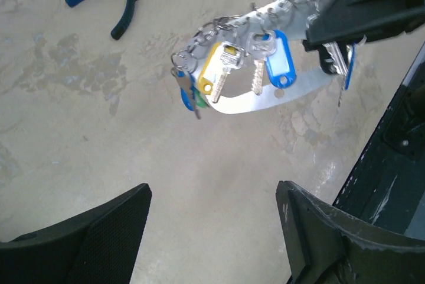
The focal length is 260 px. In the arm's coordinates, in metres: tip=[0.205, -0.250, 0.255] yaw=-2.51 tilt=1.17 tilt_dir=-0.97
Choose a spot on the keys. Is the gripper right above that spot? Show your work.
Keys: at (222, 64)
Going straight down, the gripper lands at: (213, 213)
Error right in the image ≈ 0.003 m
Error up in the image ≈ 0.102 m
Image right, in the arm's axes = (cos(yaw), sin(yaw)) = (cos(-2.51), sin(-2.51)) = (-0.807, -0.590)
Image up, in the arm's axes = (-sin(yaw), cos(yaw)) = (0.590, -0.807)
Move = error right × image right + error up × image up = 0.003 × (-0.807, -0.590) + 0.102 × (0.590, -0.807) = (0.058, -0.084) m
Goal = tip + move = (0.205, -0.250) + (0.058, -0.084) = (0.263, -0.334) m
Distance to move = √(0.058² + (-0.084)²) = 0.102 m
Lined up (within 0.02 m)? 0.102 ≥ 0.02, so no
